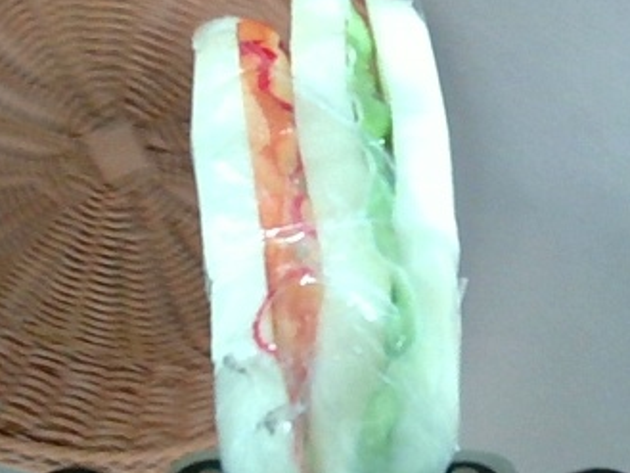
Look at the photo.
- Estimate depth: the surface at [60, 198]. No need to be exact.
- 38 cm.
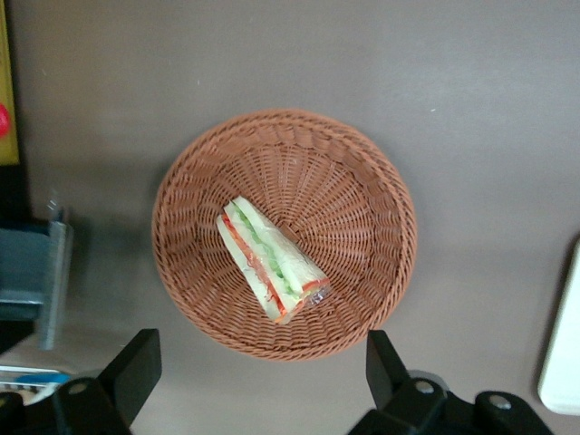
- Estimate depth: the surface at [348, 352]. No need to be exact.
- 48 cm.
